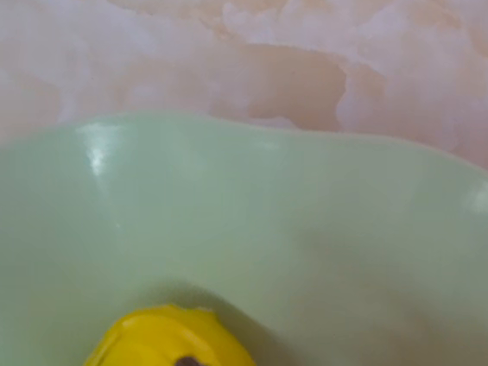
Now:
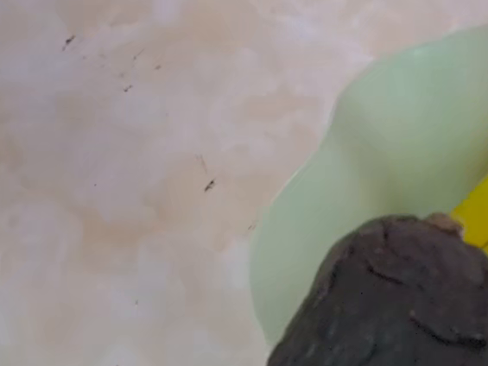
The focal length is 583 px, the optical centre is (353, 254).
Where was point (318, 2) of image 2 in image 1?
out of view
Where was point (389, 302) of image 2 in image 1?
moved
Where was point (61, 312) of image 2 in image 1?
out of view
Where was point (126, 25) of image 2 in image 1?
out of view
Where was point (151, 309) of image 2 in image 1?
out of view
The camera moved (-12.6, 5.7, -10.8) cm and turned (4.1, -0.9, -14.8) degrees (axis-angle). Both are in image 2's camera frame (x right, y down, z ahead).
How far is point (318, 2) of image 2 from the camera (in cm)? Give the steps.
In image 1: out of view, so can't triangulate
Depth ≈ 29.3 cm
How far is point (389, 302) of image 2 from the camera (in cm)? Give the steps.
In image 1: it moved, so can't triangulate
Depth ≈ 9.2 cm
